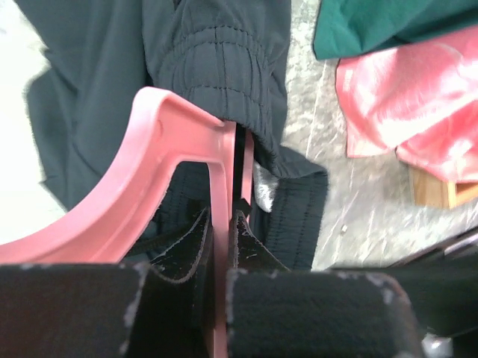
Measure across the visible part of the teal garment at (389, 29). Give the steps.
Actual size ≈ 13.0 cm
Endpoints: (316, 29), (455, 29)
Apparent size = 455 − 316 = 139 px
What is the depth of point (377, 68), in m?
0.319
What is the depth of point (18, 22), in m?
0.217
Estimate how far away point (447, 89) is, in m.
0.252
